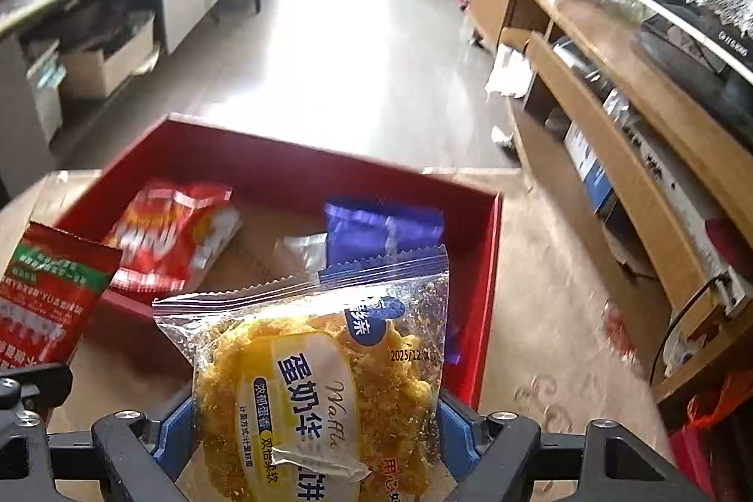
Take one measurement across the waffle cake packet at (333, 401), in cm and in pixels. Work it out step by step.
Real size ≈ 6.4 cm
Endpoints: (197, 428), (440, 380)
Size in pixels = √((440 - 197)² + (428 - 380)²) = 248 px
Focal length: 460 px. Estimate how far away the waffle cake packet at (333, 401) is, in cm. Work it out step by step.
Depth = focal length × real size / size in pixels = 460 × 6.4 / 248 = 11.9 cm
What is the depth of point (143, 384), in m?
0.273
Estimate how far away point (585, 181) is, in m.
0.689
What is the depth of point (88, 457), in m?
0.080
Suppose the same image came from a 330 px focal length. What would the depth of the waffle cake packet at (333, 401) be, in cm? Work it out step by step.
Depth = focal length × real size / size in pixels = 330 × 6.4 / 248 = 8.5 cm
